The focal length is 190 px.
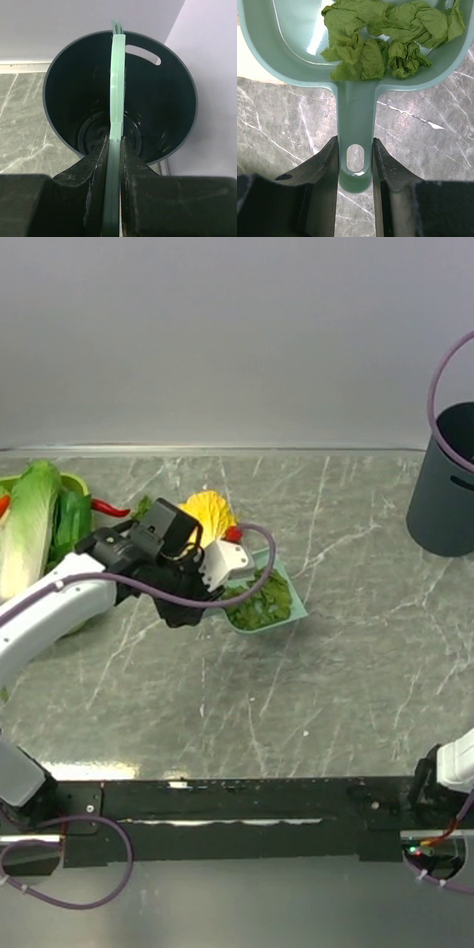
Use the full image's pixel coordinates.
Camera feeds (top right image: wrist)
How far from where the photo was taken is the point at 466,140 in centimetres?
28.1

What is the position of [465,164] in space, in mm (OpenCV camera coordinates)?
(172, 73, 292)

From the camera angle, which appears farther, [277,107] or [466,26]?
[277,107]

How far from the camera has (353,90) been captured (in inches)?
5.04

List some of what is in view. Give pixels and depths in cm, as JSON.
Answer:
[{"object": "dustpan", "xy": [282, 39], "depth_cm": 14.4}, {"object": "scraps", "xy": [376, 39], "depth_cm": 12.8}]

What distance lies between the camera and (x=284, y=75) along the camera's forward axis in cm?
12.4

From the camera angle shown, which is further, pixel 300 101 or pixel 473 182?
pixel 300 101

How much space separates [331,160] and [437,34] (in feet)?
0.32

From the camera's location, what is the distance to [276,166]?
320mm

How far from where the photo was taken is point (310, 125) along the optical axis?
0.966 feet

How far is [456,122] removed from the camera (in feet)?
0.90

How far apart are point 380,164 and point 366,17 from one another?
0.279 feet

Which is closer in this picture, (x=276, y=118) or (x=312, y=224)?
(x=312, y=224)

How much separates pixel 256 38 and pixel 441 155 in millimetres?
279

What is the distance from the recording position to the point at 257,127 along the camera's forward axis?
30.3 centimetres

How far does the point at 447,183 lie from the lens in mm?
33

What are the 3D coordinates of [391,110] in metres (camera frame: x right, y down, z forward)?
(0.053, -0.012, 0.277)

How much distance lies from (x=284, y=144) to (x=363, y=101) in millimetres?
219
